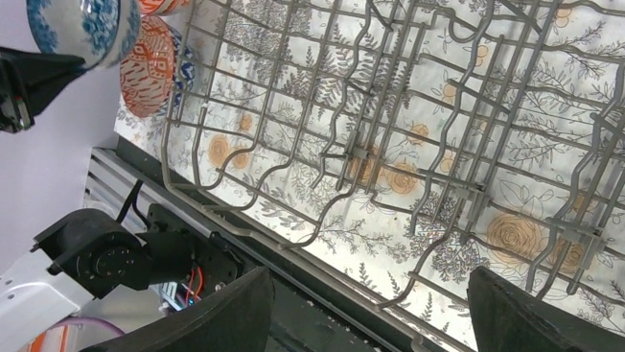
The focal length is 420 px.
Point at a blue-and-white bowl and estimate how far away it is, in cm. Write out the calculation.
Position in the image: (84, 21)
Opposite edges: (31, 29), (138, 29)
Size in pixels = 138 - 31 = 107 px
Real size ≈ 10.0 cm
Depth = focal length × real size / size in pixels = 420 × 10.0 / 107 = 39.3 cm
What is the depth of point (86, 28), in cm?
39.6
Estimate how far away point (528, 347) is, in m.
0.09
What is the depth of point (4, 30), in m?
0.54
